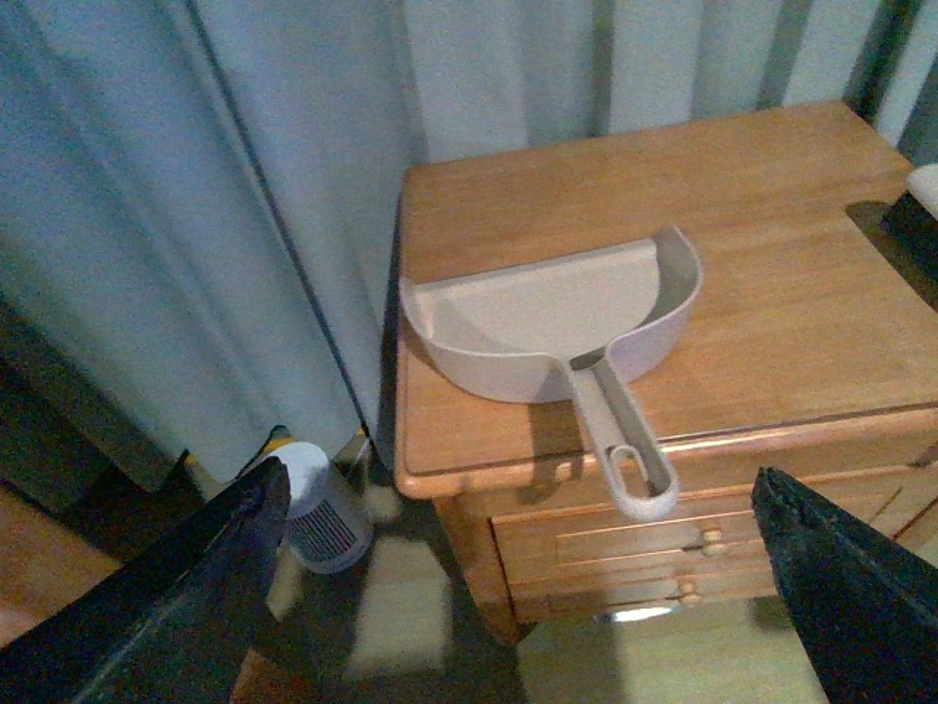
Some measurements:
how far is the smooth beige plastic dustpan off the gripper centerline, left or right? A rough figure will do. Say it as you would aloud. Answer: Three centimetres right.
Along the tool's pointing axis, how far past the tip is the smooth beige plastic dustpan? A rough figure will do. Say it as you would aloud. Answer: Thirty-two centimetres.
